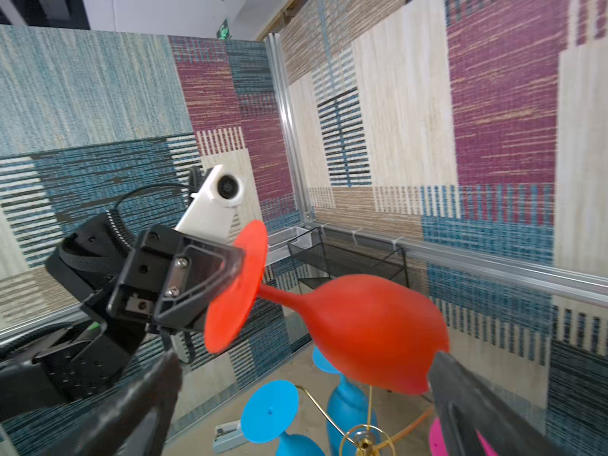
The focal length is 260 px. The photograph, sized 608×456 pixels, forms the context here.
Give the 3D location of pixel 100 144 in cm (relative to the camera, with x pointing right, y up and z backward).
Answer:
(-46.1, 17.6, -58.2)

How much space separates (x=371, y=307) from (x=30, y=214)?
71.3 centimetres

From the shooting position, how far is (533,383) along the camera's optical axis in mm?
479

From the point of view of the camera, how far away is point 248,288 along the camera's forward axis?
0.145 meters

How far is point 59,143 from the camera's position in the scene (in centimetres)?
54.5

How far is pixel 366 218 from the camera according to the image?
690 mm

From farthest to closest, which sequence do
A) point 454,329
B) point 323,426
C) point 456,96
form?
point 323,426 → point 454,329 → point 456,96

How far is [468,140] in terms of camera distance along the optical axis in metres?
0.433

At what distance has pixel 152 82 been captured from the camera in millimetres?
623

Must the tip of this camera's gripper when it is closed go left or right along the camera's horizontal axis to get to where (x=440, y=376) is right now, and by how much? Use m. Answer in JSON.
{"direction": "right", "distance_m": 0.047}

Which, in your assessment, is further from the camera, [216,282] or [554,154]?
[554,154]

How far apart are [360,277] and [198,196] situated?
0.163m

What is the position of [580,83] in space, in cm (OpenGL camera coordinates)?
(34.4, 16.8, -31.4)

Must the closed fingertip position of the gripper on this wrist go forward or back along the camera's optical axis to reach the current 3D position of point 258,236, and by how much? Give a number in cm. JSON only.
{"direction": "forward", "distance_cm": 6.9}

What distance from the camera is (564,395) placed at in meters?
0.444

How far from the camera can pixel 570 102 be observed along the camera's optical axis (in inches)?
12.85

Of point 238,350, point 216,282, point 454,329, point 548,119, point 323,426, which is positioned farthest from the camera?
point 238,350

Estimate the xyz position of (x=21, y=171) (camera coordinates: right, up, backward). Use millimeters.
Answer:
(-570, 107, -519)

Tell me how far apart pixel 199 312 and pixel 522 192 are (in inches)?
19.05

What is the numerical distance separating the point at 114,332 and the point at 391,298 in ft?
0.860

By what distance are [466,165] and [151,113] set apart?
2.312 ft

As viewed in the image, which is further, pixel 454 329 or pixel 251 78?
pixel 251 78

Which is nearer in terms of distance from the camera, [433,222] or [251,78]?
[433,222]

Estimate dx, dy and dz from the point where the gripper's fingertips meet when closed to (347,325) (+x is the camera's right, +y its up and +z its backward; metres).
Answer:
(0.028, -0.012, -0.079)

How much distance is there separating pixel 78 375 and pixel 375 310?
282 mm

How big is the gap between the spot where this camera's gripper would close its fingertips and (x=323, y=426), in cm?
67.8

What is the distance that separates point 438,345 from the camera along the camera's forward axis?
183 mm
